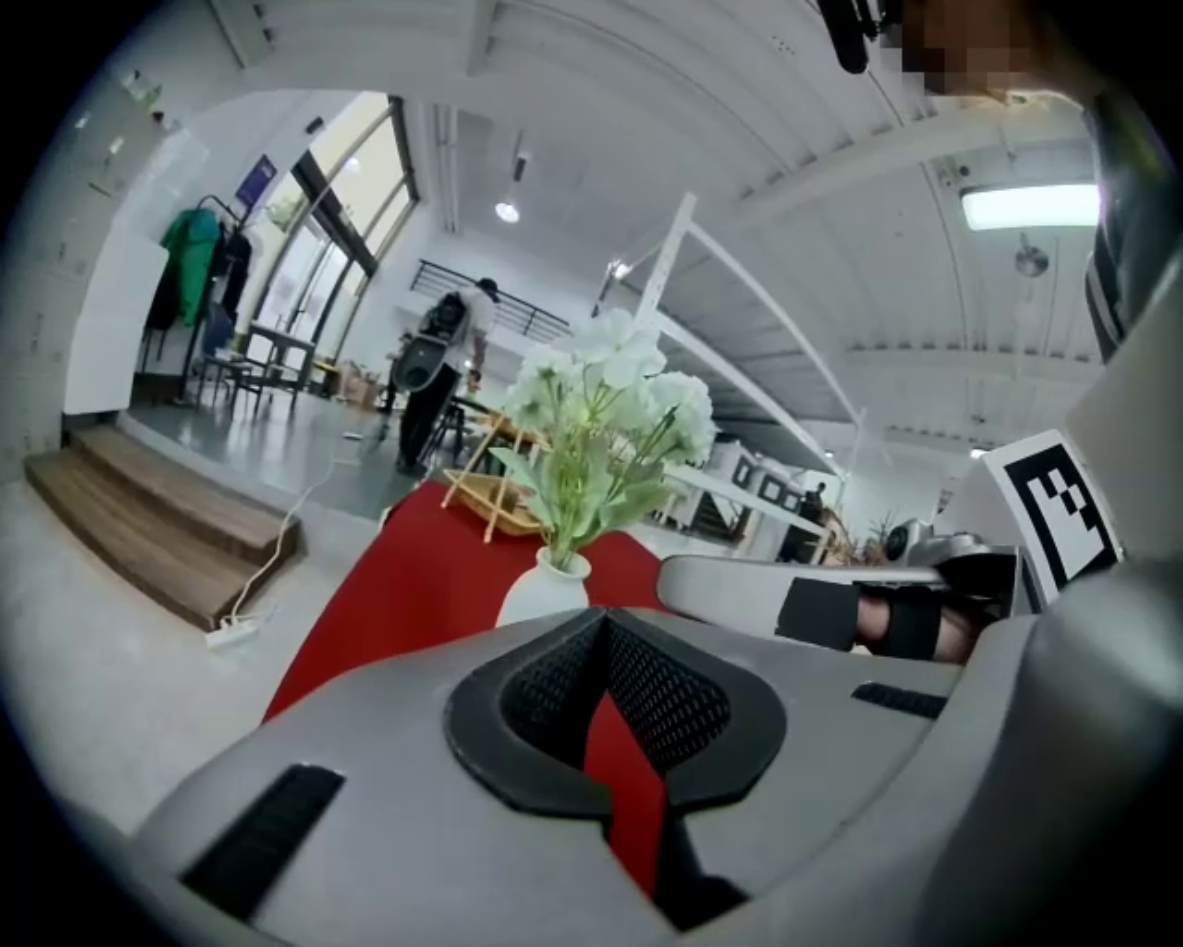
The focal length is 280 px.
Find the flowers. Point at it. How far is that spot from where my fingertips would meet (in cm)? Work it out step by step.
Where the fingertips would meet: pixel (619, 600), depth ≈ 11.0 cm
Flowers: pixel (610, 417), depth ≈ 16.8 cm
Forward = object depth - fingertip depth = 16.8 - 11.0 = 5.8 cm
Right of the fingertips ≈ -0.2 cm
Down from the fingertips ≈ -8.7 cm
Straight-line distance = √(forward² + right² + down²) = √(5.8² + (-0.2)² + (-8.7)²) = 10.5 cm
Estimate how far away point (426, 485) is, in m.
0.58
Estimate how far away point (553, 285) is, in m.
5.50
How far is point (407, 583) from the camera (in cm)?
25.8
